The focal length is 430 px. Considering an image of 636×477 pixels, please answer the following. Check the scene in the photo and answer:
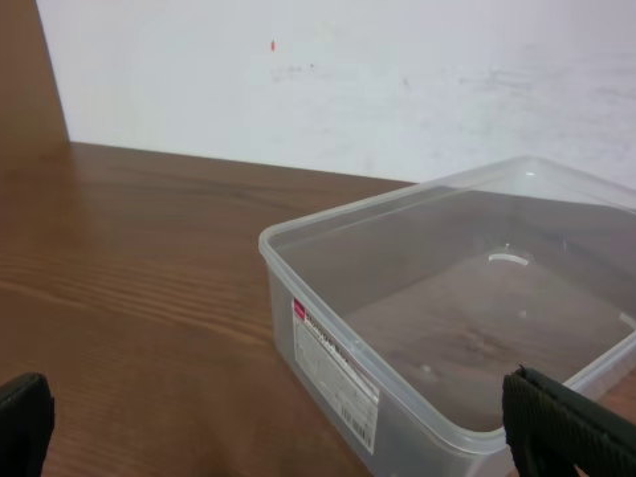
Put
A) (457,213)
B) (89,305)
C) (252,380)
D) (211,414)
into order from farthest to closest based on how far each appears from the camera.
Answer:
(457,213), (89,305), (252,380), (211,414)

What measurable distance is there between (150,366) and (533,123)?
0.515 meters

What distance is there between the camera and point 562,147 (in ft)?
1.820

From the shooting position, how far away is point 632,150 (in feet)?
1.775

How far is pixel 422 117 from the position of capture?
56.8 cm

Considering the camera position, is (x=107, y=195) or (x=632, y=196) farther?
(x=107, y=195)

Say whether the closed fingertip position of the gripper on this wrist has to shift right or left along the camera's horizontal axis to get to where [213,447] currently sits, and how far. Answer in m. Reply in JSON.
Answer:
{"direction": "left", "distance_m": 0.059}

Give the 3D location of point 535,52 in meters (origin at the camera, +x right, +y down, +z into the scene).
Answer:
(0.250, -0.214, 0.505)

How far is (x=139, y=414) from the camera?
0.907 ft

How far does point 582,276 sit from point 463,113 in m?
0.245

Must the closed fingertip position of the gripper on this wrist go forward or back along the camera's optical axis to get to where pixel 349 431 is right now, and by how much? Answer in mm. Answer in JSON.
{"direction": "forward", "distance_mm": 163}

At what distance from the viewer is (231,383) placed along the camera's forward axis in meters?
0.303

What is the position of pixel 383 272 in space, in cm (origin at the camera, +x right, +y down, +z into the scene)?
(5.7, 3.0, 38.1)

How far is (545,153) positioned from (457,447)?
19.51 inches

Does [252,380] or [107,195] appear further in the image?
[107,195]

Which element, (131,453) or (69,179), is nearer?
(131,453)

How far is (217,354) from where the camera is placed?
32.5 centimetres

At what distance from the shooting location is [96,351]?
0.319m

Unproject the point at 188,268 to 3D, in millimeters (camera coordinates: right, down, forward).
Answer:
(-127, 29, 415)

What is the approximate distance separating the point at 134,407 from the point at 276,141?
0.434 m

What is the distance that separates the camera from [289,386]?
30.5 cm

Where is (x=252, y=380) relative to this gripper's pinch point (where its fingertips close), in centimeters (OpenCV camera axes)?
(-4.1, 6.8, 21.1)

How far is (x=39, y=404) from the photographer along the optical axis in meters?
0.078

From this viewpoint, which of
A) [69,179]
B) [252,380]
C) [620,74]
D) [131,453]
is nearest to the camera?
[131,453]

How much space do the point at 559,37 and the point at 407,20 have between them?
0.170 metres

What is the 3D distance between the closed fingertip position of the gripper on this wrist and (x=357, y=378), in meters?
0.131

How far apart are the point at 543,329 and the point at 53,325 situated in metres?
0.408
